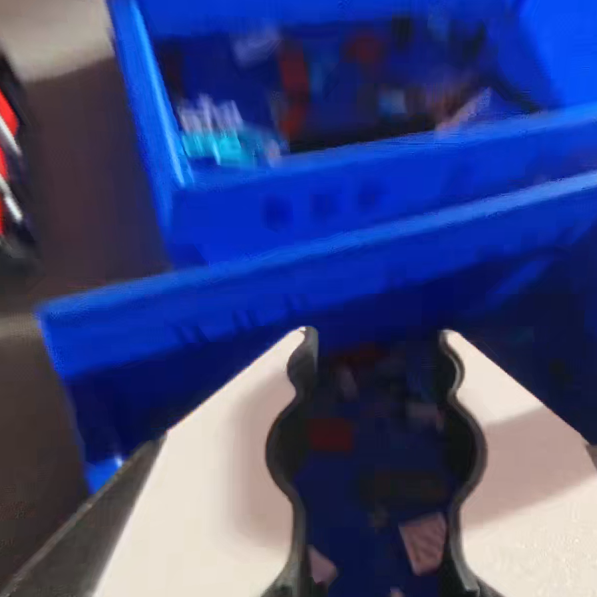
The depth at pixel (226, 448) is 9.3 centimetres.
The depth at pixel (418, 319) is 29.5 centimetres.
The depth at pixel (319, 510) is 26.2 centimetres.
The depth at pixel (312, 168) is 23.5 centimetres.
The depth at pixel (38, 163) is 35.8 centimetres.
The depth at pixel (66, 248) is 33.3 centimetres.
The estimated depth of pixel (453, 91) from the camera is 38.8 centimetres.
